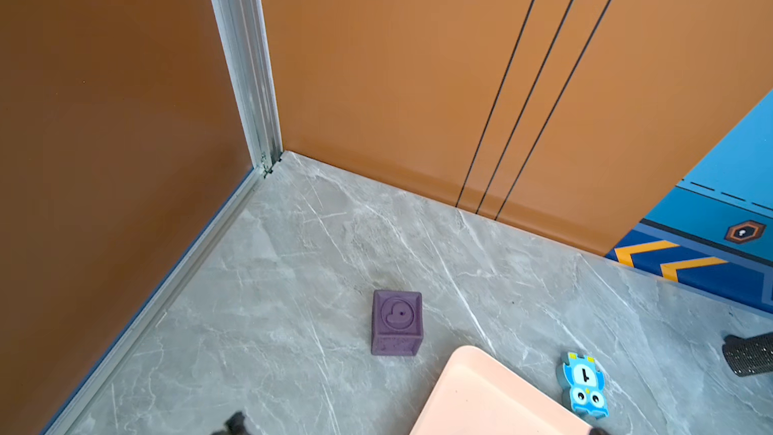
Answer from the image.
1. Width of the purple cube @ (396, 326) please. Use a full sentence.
Measured across, the purple cube @ (396, 326) comes to 0.055 m.
